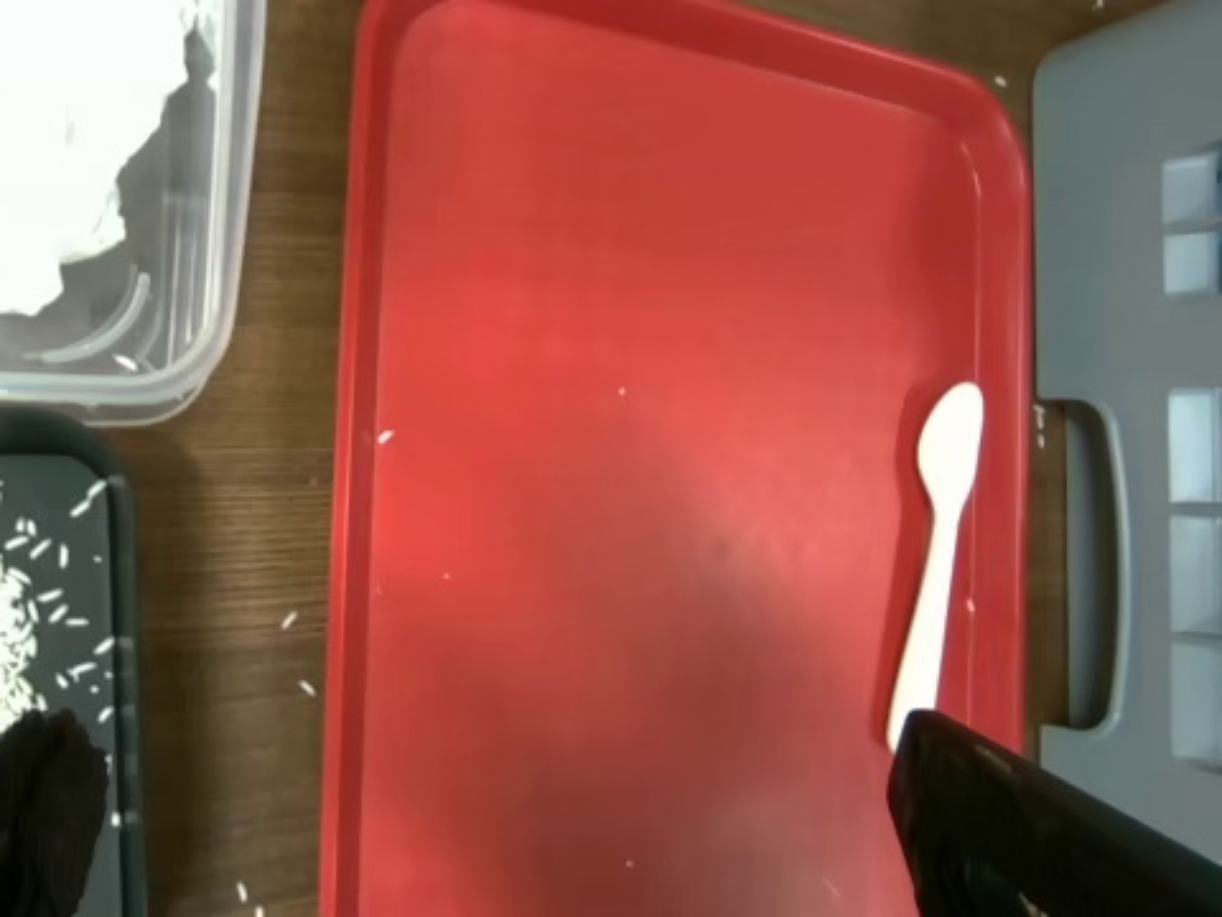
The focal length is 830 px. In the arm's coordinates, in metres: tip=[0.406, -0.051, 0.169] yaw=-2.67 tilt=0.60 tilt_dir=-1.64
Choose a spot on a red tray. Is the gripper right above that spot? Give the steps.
Red tray: at (686, 281)
Going straight down, the gripper lands at: (306, 591)
Offset right in the picture ≈ 0.139 m
Offset up in the picture ≈ 0.114 m
Picture right, in the arm's axes = (cos(yaw), sin(yaw)) = (cos(-2.67), sin(-2.67)) = (-0.891, -0.454)
Picture up, in the arm's axes = (-sin(yaw), cos(yaw)) = (0.454, -0.891)
Move = offset right × picture right + offset up × picture up = 0.139 × (-0.891, -0.454) + 0.114 × (0.454, -0.891) = (-0.072, -0.165) m
Target = tip + move = (0.406, -0.051) + (-0.072, -0.165) = (0.334, -0.216) m
Distance to move = √((-0.072)² + (-0.165)²) = 0.180 m
Lined up (within 0.02 m)? 0.180 ≥ 0.02, so no
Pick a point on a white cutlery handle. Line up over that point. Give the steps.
White cutlery handle: at (922, 645)
Going straight down, the gripper lands at: (306, 591)
Offset right in the picture ≈ 0.250 m
Offset up in the picture ≈ -0.029 m
Picture right, in the arm's axes = (cos(yaw), sin(yaw)) = (cos(-2.67), sin(-2.67)) = (-0.891, -0.454)
Picture up, in the arm's axes = (-sin(yaw), cos(yaw)) = (0.454, -0.891)
Move = offset right × picture right + offset up × picture up = 0.250 × (-0.891, -0.454) + (-0.029) × (0.454, -0.891) = (-0.236, -0.088) m
Target = tip + move = (0.406, -0.051) + (-0.236, -0.088) = (0.170, -0.139) m
Distance to move = √((-0.236)² + (-0.088)²) = 0.252 m
Already lined up (within 0.02 m)? 0.252 ≥ 0.02, so no
